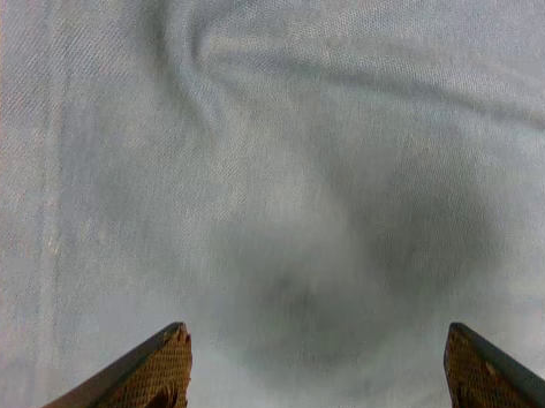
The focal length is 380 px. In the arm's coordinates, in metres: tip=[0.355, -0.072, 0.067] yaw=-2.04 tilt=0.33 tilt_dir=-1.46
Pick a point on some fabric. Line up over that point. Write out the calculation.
Fabric: pixel (316, 178)
Spot straight below the gripper: (270, 237)
Error right in the image ≈ 0.020 m
Error up in the image ≈ 0.026 m
Image right, in the arm's axes = (cos(yaw), sin(yaw)) = (cos(-2.04), sin(-2.04)) = (-0.452, -0.892)
Image up, in the arm's axes = (-sin(yaw), cos(yaw)) = (0.892, -0.452)
Move = error right · image right + error up · image up = 0.020 · (-0.452, -0.892) + 0.026 · (0.892, -0.452) = (0.014, -0.030) m
Goal = tip + move = (0.355, -0.072) + (0.014, -0.030) = (0.369, -0.102) m
Distance to move = √(0.014² + (-0.030)²) = 0.033 m
Lined up before the move (within 0.02 m)? 0.033 ≥ 0.02, so no
